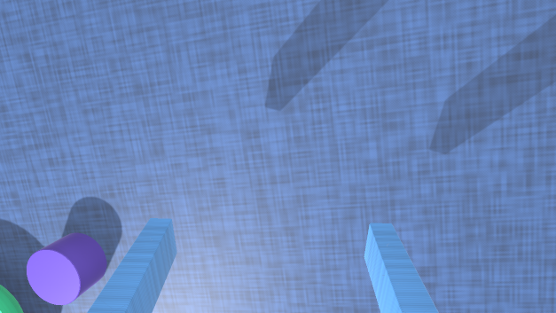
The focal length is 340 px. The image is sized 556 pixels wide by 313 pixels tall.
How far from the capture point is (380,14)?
149mm

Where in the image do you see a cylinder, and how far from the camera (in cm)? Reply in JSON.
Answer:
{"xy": [66, 268], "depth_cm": 18.1}

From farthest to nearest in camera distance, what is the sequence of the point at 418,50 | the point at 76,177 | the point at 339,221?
1. the point at 76,177
2. the point at 339,221
3. the point at 418,50

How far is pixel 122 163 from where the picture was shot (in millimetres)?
187

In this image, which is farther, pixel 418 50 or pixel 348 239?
pixel 348 239

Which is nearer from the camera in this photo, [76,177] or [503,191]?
[503,191]

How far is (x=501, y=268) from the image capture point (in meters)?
0.161

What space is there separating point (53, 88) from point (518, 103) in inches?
9.16

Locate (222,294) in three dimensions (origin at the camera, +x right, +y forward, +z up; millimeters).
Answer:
(-32, 192, -80)

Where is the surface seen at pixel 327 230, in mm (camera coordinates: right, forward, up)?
(26, 173, -39)

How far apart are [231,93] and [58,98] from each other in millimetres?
100

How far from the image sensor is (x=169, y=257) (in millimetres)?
128

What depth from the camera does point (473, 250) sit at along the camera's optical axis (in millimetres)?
162

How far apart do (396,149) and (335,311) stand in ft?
0.308

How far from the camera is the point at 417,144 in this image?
157mm

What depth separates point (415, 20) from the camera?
14.7 centimetres

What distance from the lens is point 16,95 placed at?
0.191 meters

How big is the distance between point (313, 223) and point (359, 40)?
9.2cm
